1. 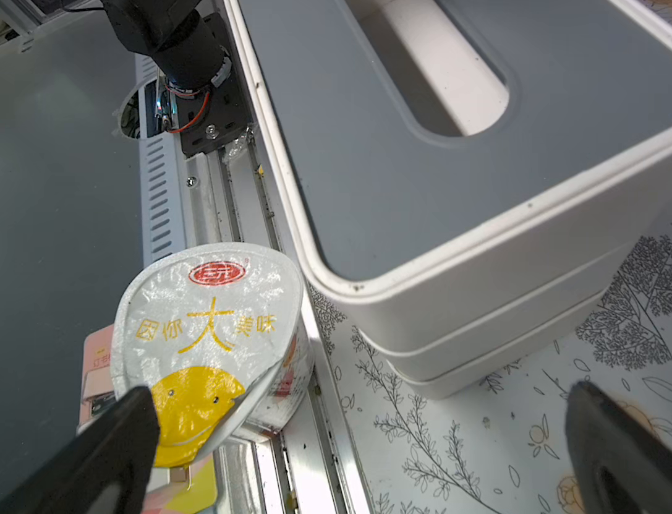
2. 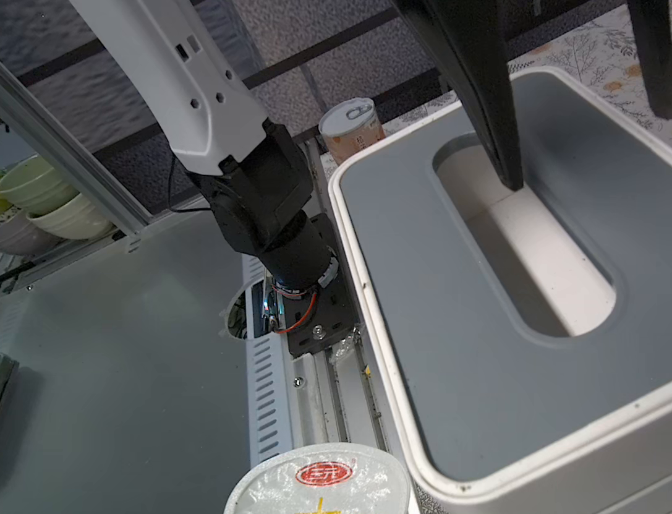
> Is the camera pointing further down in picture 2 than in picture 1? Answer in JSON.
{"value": "no"}
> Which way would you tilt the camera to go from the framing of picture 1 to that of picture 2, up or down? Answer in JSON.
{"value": "up"}
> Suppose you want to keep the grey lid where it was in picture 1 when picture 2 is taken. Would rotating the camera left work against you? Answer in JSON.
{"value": "yes"}
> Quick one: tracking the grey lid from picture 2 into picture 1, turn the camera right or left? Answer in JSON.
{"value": "left"}
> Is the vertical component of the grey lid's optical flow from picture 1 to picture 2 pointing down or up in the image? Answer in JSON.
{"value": "down"}
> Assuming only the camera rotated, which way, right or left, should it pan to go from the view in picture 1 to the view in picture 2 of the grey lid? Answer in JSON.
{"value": "left"}
